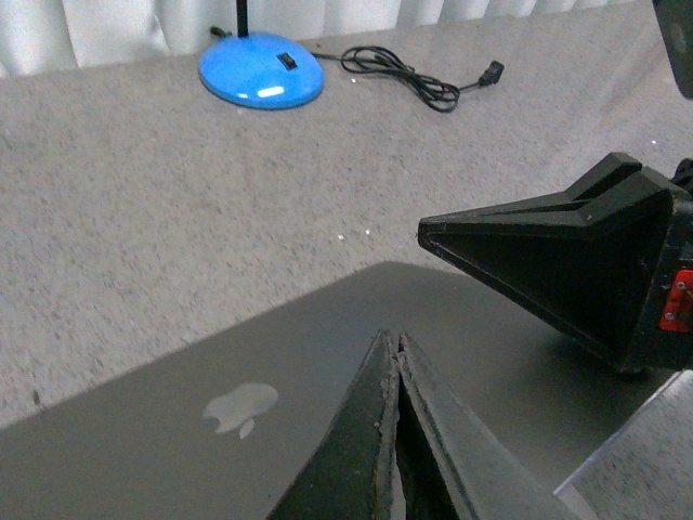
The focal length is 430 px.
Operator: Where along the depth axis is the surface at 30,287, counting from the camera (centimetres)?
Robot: Approximately 28.9 centimetres.
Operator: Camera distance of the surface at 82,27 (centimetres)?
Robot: 43.4 centimetres or so.
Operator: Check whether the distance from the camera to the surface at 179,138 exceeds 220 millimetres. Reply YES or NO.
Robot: YES
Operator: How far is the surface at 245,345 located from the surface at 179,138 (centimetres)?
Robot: About 23.8 centimetres.
